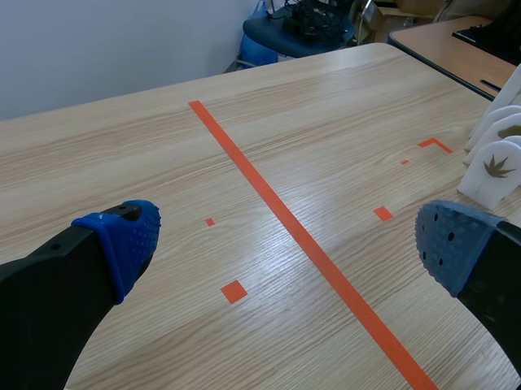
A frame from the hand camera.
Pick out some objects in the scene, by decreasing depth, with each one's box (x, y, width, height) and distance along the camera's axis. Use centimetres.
blue plastic bag: [239, 0, 39, 66], 166.7 cm
blue chair: [243, 5, 112, 53], 145.7 cm
black cable bundle: [283, 0, 70, 46], 141.1 cm
white plastic holder: [464, 106, 57, 45], 46.3 cm
white plastic holder: [463, 114, 58, 51], 43.3 cm
white plastic holder: [458, 140, 63, 70], 40.7 cm

